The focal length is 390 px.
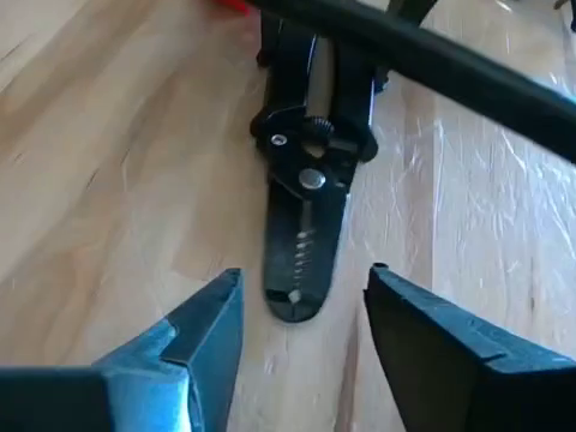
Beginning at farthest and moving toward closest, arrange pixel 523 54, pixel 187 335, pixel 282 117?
1. pixel 523 54
2. pixel 282 117
3. pixel 187 335

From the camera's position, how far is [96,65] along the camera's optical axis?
166 millimetres

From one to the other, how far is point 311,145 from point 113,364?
114 millimetres

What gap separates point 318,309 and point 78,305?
0.073 metres

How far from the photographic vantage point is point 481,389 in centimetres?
5.8

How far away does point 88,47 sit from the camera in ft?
0.560

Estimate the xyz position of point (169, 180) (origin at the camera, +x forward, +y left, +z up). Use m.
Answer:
(0.141, 0.044, 0.013)

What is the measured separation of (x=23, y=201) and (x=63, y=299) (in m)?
0.040

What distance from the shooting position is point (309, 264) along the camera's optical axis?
0.424ft

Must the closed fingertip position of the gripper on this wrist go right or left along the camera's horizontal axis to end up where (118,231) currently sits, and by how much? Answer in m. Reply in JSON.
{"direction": "left", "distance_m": 0.063}

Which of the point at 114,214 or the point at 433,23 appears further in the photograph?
the point at 433,23

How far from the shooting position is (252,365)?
4.45 inches

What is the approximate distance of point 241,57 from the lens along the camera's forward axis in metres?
0.186

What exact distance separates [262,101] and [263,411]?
0.406ft

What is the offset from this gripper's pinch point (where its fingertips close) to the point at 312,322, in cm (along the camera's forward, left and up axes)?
(1.4, -0.2, -1.5)

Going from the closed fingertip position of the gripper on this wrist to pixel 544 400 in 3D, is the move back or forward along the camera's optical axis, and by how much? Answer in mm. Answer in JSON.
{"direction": "back", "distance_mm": 62}

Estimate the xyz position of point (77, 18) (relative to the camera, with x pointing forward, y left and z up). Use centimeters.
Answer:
(18.0, 10.1, 9.4)

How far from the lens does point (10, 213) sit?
0.123 m

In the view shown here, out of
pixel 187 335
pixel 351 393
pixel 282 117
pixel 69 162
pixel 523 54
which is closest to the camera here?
pixel 187 335

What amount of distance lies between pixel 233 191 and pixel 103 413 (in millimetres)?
113

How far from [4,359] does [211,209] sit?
2.95 inches

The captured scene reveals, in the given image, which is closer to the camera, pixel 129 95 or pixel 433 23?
pixel 129 95

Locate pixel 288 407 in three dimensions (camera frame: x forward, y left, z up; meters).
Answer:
(0.109, 0.000, -0.054)

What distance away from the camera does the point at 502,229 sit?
0.517 feet

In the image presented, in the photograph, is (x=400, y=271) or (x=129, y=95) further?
(x=129, y=95)

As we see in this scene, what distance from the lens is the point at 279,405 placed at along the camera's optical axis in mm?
109

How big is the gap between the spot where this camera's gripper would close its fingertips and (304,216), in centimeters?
3.4
